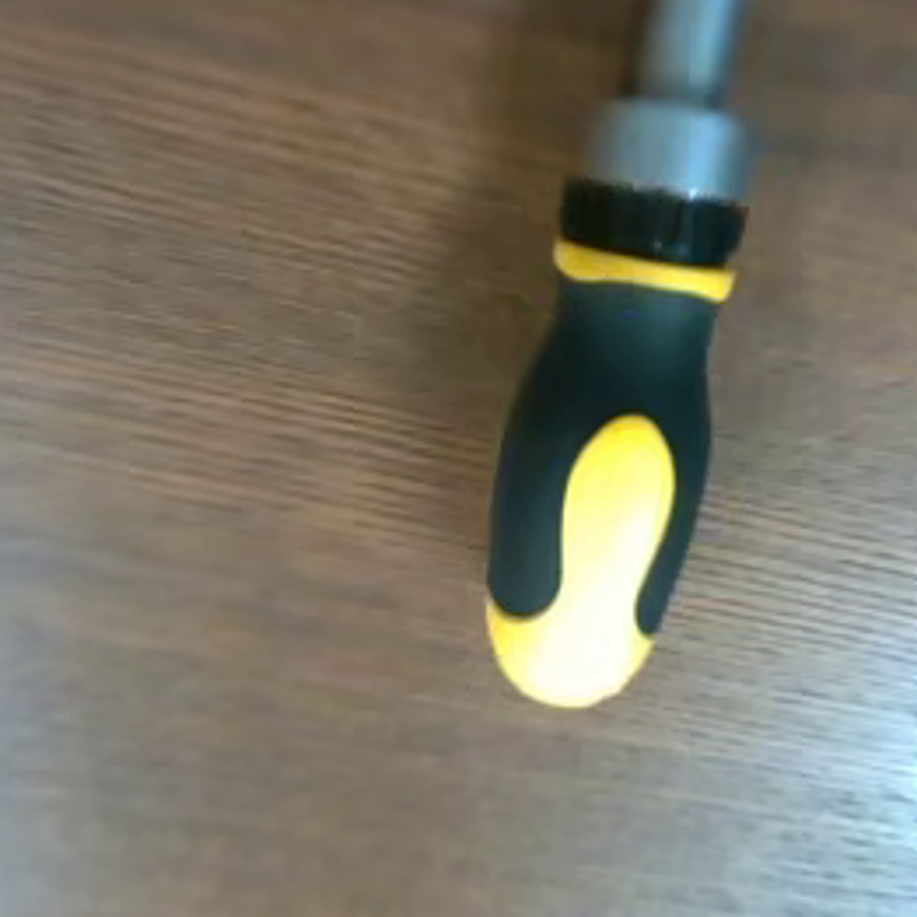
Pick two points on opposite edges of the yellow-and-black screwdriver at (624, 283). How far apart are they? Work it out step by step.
Real size ≈ 2.1 cm
Edges: (563, 270), (720, 305)
Apparent size = sqrt((720 - 563)^2 + (305 - 270)^2) = 161 px
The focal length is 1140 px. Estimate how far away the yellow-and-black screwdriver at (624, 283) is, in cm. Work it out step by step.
Depth = focal length * real size / apparent size = 1140 * 2.1 / 161 = 14.9 cm
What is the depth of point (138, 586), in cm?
18.8
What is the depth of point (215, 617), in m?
0.190
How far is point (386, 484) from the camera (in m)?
0.181
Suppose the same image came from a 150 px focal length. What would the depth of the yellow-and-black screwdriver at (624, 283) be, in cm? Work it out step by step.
Depth = focal length * real size / apparent size = 150 * 2.1 / 161 = 2.0 cm
